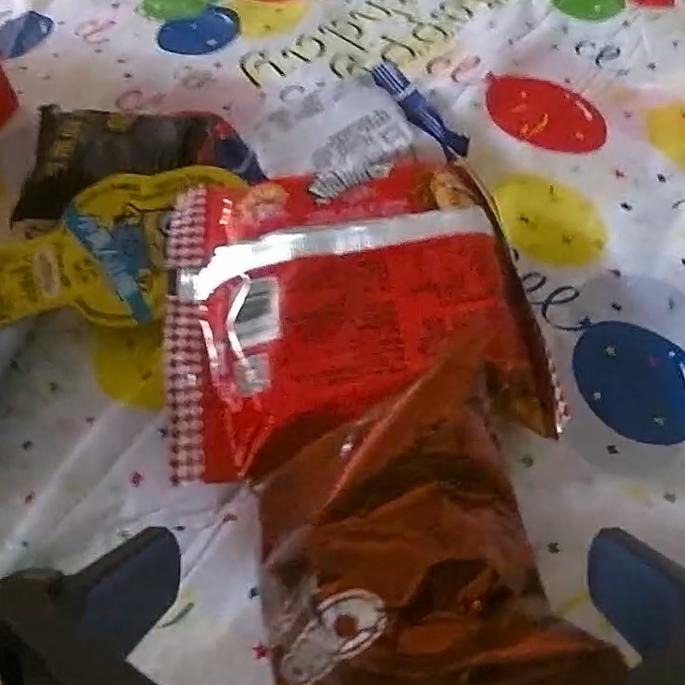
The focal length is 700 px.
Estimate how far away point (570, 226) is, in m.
0.225
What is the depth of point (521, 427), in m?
0.191
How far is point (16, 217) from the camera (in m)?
0.221
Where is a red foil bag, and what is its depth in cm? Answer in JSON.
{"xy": [404, 604], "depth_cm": 11.3}
